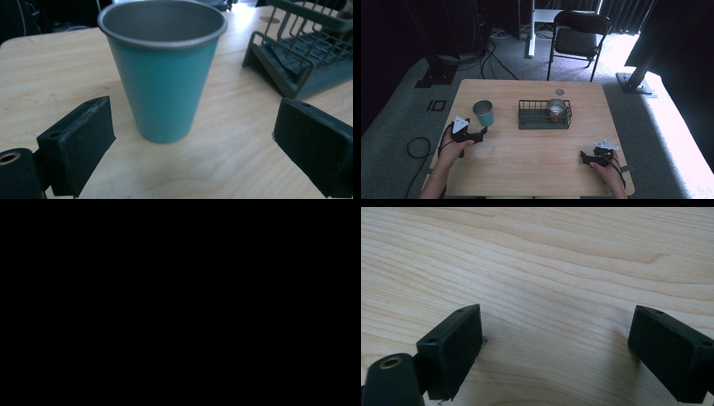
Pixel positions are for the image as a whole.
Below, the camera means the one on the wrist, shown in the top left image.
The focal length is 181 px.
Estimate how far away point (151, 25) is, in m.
0.158
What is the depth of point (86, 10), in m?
1.427
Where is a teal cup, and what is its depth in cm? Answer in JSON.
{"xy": [163, 66], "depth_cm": 10.5}
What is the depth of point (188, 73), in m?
0.115
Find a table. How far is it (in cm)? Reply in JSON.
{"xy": [53, 70], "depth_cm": 25.9}
